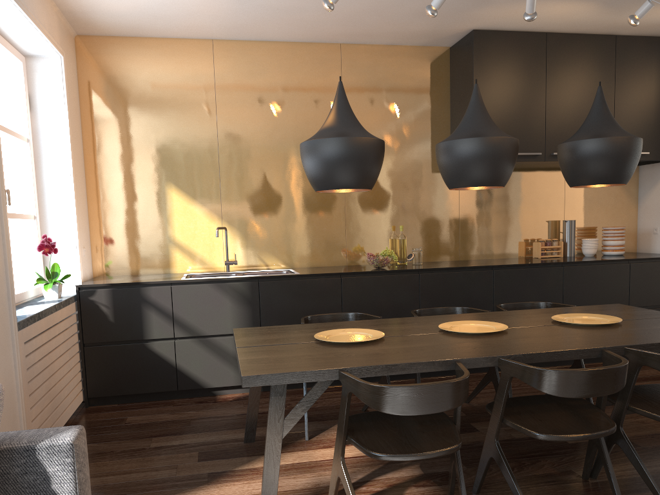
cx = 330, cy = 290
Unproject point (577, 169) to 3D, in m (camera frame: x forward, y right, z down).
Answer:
(2.94, 1.28, -0.63)

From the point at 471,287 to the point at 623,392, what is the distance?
2.10m

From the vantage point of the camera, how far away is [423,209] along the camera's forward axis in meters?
5.16

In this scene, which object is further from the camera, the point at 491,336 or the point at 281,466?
the point at 281,466

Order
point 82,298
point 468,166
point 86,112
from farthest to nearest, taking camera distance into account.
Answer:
point 86,112
point 82,298
point 468,166

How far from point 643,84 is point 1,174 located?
498cm

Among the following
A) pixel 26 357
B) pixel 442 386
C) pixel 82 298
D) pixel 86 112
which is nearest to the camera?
pixel 442 386

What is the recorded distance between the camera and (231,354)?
4251 millimetres

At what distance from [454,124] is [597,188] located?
63.5 inches

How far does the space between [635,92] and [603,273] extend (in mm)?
1614

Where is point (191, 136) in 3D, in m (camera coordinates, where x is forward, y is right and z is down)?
(4.70, -1.15, -1.27)

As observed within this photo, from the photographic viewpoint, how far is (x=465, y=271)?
4.57 metres

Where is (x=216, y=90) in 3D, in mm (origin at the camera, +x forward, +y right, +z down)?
(4706, -939, -1650)

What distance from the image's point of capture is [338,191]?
9.57 feet

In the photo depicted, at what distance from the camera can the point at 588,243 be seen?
527 centimetres

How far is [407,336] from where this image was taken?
286 centimetres

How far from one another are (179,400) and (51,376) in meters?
1.01

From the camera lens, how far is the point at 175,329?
4.15 meters

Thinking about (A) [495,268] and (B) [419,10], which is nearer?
(B) [419,10]

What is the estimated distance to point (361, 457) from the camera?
3063 mm

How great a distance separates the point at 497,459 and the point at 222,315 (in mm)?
2377

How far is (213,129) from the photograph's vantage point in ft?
15.5

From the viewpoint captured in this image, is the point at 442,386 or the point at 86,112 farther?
the point at 86,112
